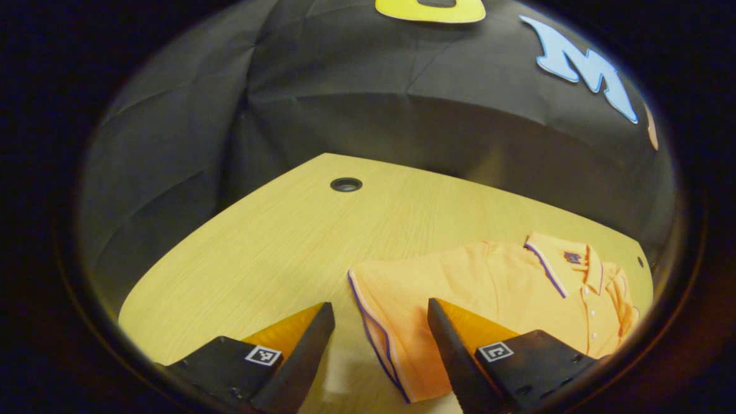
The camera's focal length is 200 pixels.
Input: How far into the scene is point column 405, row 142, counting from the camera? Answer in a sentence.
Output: It's about 445 mm away.
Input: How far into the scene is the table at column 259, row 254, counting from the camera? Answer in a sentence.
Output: It's about 196 mm away.
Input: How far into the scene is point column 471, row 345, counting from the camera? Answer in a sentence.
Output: It's about 68 mm away.
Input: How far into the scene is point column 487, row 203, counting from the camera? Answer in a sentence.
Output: It's about 312 mm away.
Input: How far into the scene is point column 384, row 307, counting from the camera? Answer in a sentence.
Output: It's about 151 mm away.
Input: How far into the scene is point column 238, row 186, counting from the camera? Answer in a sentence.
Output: It's about 740 mm away.
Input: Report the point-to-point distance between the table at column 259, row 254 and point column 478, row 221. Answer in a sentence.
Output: That's roughly 297 mm.
